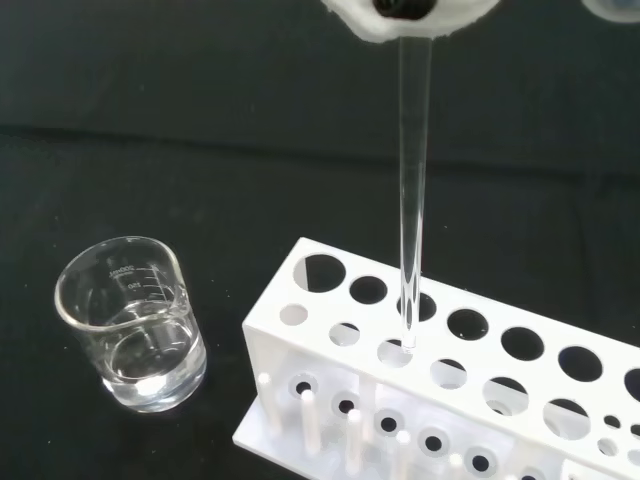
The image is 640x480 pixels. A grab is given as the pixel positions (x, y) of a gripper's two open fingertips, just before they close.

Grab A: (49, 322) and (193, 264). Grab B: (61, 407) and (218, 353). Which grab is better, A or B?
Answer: A

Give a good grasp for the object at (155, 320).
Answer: [[54, 346], [201, 279]]

